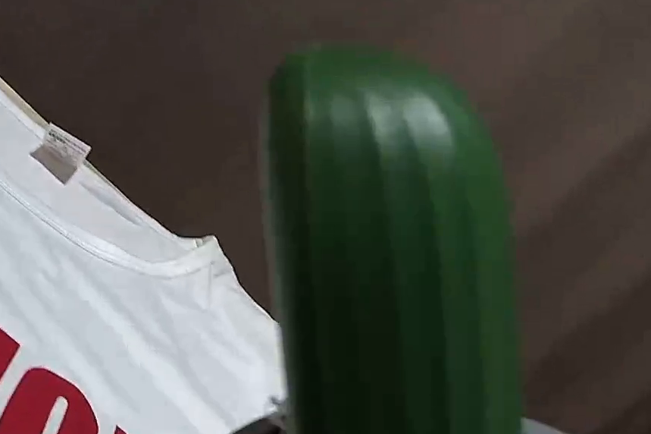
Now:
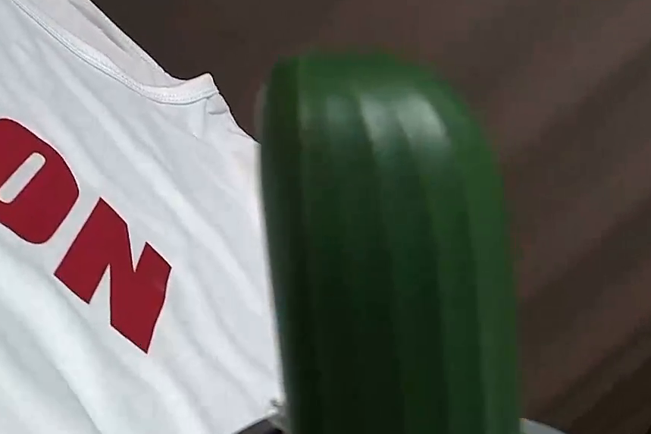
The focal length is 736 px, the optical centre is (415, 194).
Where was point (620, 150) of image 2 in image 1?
[620, 226]
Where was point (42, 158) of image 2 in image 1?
[65, 402]
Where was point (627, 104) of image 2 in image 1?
[628, 182]
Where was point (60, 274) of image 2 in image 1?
out of view
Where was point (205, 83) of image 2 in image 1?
[209, 245]
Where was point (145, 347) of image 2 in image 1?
out of view
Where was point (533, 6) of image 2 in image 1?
[536, 88]
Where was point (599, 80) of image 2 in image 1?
[601, 158]
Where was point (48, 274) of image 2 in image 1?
out of view
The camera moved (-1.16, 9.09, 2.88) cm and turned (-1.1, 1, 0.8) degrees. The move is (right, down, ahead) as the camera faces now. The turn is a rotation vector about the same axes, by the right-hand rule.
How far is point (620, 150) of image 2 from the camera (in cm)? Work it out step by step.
Match in image 1: (620, 226)
Lens distortion: small
Without the rotation = (620, 226) rotated by (1.1, -1, -0.8) degrees = (606, 209)
Shift in y = 209 - 150 = 59 px
Pixels from centre = 209 - 194 = 15 px
Depth = (focal length * move down - pixels from centre * move ahead) / shift = (736 * 9.09 - 15 * 2.88) / 59 = (6690.24 - 43.2) / 59 = 6647.04 / 59 = 112.7 cm
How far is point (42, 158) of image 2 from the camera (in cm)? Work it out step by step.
Match in image 1: (65, 402)
Lens distortion: too large to triangulate
Depth ≈ 24.9 cm
